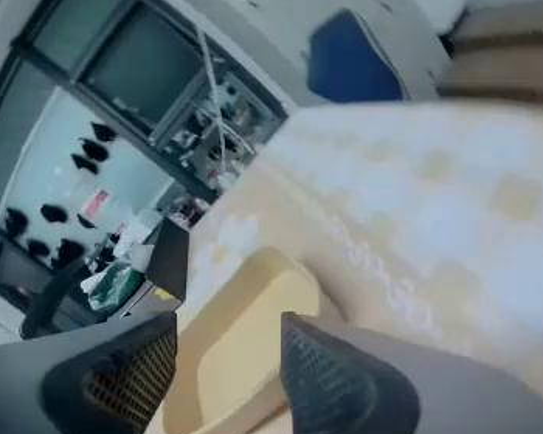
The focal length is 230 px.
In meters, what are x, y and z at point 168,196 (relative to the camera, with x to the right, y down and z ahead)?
(-1.096, -0.216, 2.342)

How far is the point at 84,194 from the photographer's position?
1.383 metres

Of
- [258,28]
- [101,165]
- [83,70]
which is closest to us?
[258,28]

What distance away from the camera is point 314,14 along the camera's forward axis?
46.08 inches

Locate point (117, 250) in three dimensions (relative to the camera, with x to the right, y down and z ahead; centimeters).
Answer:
(-119.6, 28.7, 159.4)

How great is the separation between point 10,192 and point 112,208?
1986 millimetres

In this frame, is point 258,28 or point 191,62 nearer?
point 258,28

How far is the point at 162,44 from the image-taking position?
178.2 cm

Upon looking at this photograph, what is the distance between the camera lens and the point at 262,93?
221.5cm

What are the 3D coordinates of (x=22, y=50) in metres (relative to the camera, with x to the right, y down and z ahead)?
(-2.516, -1.741, 1.231)

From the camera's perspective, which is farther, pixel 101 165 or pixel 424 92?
pixel 101 165

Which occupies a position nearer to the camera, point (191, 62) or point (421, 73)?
point (421, 73)

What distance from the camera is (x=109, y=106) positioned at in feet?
5.899

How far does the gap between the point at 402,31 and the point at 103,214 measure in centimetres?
262.3

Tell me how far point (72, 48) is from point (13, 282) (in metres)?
3.490

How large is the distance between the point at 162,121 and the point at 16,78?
1904 mm

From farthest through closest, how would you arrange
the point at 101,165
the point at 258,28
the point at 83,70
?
the point at 101,165
the point at 83,70
the point at 258,28

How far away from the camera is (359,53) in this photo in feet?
3.066

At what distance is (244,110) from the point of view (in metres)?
2.393

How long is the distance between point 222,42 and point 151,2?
84.7cm

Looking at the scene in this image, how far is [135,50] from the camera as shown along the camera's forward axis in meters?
1.720

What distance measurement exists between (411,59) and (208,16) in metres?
1.549

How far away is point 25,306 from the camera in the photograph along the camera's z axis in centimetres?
238.4
